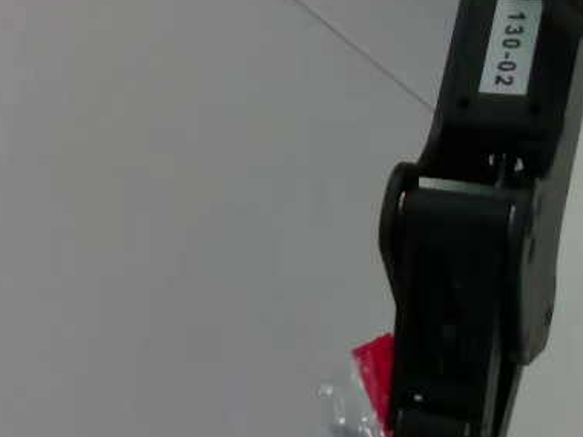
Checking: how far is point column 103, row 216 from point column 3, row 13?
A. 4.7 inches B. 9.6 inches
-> A
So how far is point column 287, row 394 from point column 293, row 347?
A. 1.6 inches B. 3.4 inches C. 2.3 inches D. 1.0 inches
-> D
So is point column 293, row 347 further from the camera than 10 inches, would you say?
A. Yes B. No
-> A
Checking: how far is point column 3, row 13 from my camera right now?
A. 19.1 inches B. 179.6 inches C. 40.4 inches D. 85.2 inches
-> A
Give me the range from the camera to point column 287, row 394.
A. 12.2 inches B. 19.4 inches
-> B
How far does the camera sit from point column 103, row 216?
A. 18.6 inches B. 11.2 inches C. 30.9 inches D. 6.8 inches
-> A
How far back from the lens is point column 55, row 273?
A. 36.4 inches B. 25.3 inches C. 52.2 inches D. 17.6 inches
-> D
